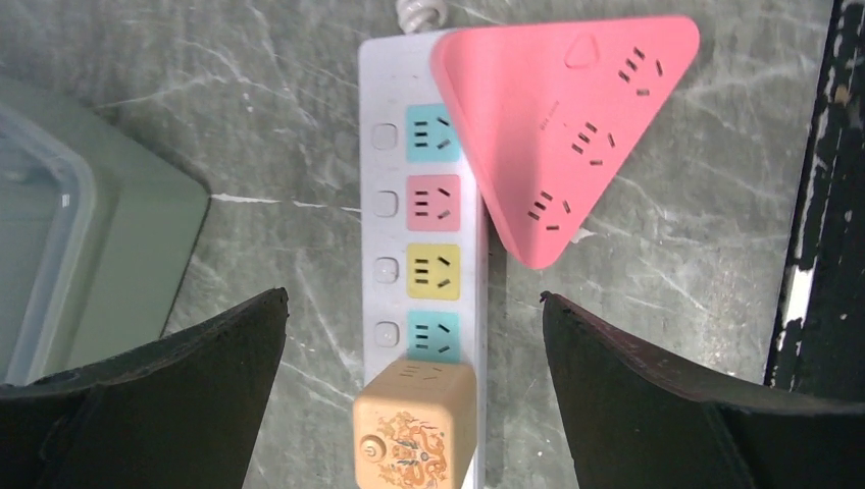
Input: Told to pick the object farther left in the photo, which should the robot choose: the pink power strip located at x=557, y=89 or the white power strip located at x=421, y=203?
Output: the white power strip
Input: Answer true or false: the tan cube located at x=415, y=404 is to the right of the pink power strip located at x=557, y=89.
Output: false
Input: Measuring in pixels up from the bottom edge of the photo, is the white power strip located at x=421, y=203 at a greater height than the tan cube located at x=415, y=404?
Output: yes
